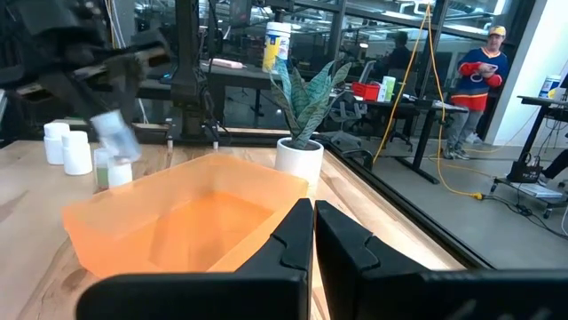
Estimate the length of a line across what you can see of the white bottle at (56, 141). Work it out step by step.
True span: about 7.5 cm
Edges: (56, 123), (56, 164)
Span in pixels = 164 - 123 = 41 px
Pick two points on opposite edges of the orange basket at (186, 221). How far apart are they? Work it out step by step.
True span: about 28.9 cm
Edges: (80, 262), (305, 182)
Span in pixels = sqrt((305 - 80)^2 + (262 - 182)^2) = 239 px
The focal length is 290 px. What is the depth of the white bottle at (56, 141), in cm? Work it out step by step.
Depth = focal length * true span / span in pixels = 290 * 7.5 / 41 = 53.0 cm
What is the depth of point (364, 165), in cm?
71.5
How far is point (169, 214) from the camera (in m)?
0.42
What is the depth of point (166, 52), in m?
0.37
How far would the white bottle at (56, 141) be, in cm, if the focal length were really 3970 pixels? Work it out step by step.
Depth = focal length * true span / span in pixels = 3970 * 7.5 / 41 = 726.2 cm
